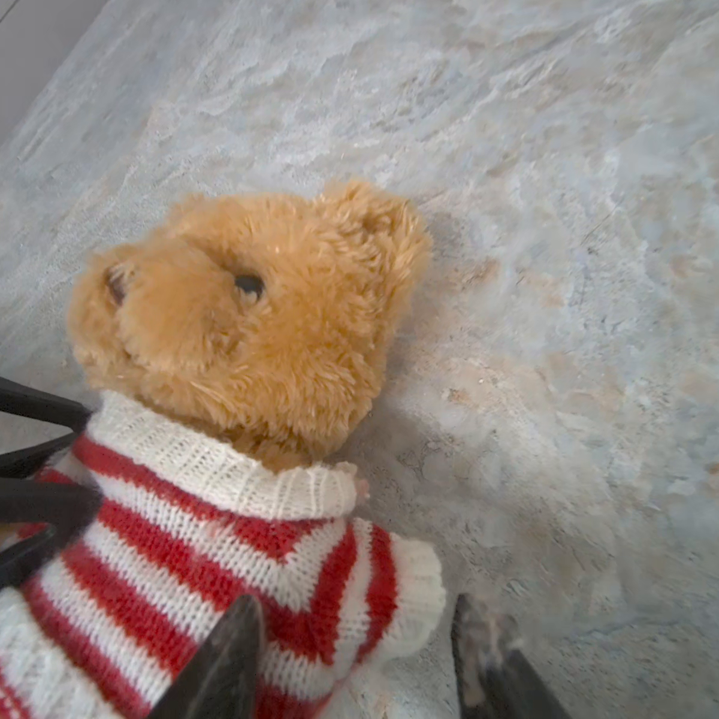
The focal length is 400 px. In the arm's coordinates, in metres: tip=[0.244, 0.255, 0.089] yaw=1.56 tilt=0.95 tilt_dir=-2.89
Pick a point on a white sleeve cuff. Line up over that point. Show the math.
White sleeve cuff: at (416, 579)
Going straight down, the gripper lands at: (352, 617)
Error right in the image ≈ 0.013 m
Error up in the image ≈ 0.008 m
Image right, in the arm's axes = (cos(yaw), sin(yaw)) = (cos(1.56), sin(1.56)) = (0.011, 1.000)
Image up, in the arm's axes = (-sin(yaw), cos(yaw)) = (-1.000, 0.011)
Move = error right × image right + error up × image up = 0.013 × (0.011, 1.000) + 0.008 × (-1.000, 0.011) = (-0.008, 0.013) m
New position = tip + move = (0.244, 0.255) + (-0.008, 0.013) = (0.236, 0.268) m
Distance to move = √((-0.008)² + 0.013²) = 0.015 m
Lined up already (within 0.02 m)? 0.015 < 0.02, so yes
